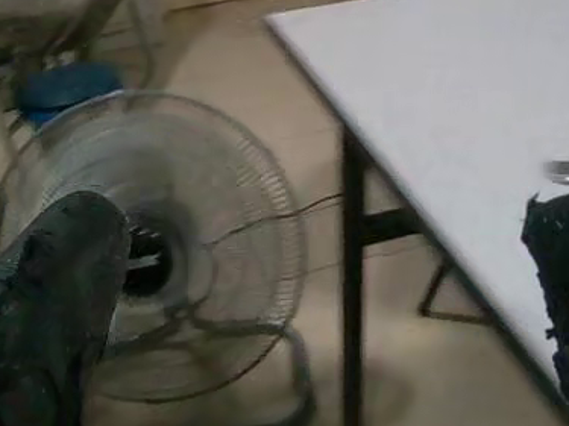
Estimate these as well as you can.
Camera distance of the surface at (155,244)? 31.6 inches
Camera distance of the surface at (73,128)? 32.8 inches
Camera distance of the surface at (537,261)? 4.0 inches
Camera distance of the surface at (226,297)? 33.7 inches
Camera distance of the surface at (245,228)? 33.2 inches
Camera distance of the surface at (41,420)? 2.8 inches
